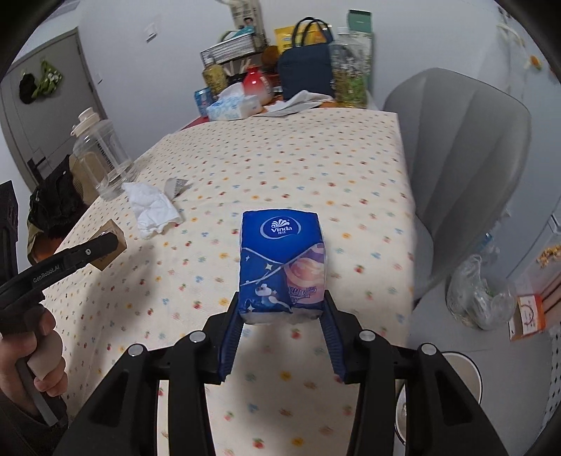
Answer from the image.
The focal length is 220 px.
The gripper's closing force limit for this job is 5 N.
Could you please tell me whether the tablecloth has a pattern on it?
Yes, it does.
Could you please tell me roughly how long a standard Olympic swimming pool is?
About 50 metres.
Under 60 cm from the camera, the torn wrapper scrap at (176, 184)? Answer in JSON.
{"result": true}
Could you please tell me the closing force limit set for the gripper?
The gripper's closing force limit is 5 N.
How much depth separates the point at (282, 263) from pixel (333, 232)? In centimetres, please. Answer in JSON.
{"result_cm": 8.2}
Depth of pixel (255, 298) from the viewer? In centimetres, please. Answer in JSON.
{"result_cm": 10.5}
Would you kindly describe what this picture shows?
A gripper with dark fingers holds a blue packet over a long table with a flowery cloth, with various items at the far end and a grey chair to the right.
